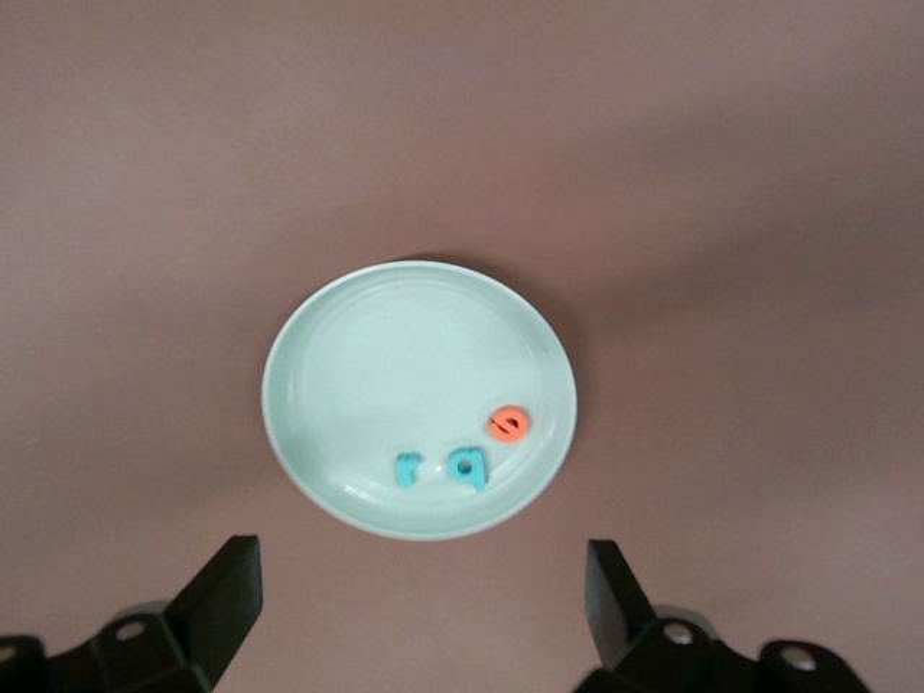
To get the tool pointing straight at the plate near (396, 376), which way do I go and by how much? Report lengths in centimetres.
3.3 cm to the left, then 1.8 cm up

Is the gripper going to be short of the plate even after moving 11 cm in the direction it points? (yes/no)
yes

